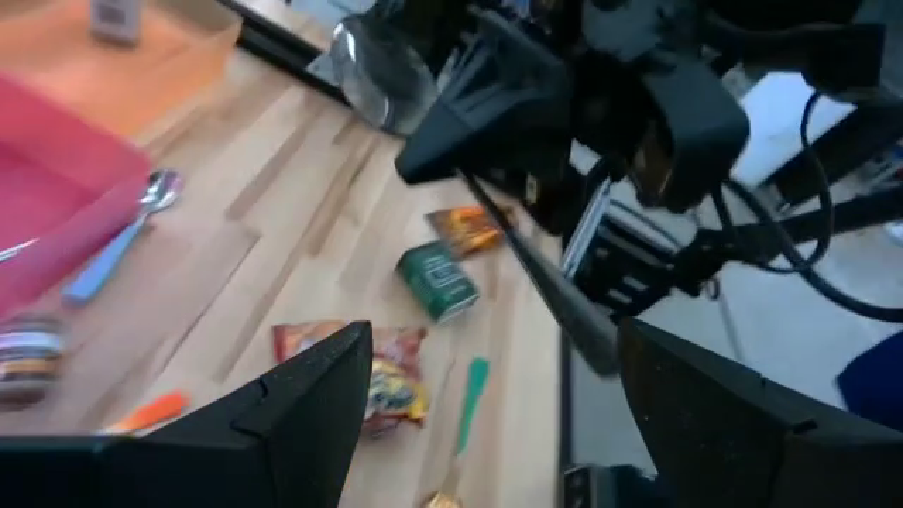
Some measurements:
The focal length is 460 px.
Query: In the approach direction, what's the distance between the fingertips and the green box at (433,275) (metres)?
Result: 0.361 m
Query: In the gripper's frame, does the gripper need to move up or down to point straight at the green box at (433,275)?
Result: down
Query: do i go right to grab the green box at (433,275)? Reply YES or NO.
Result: NO
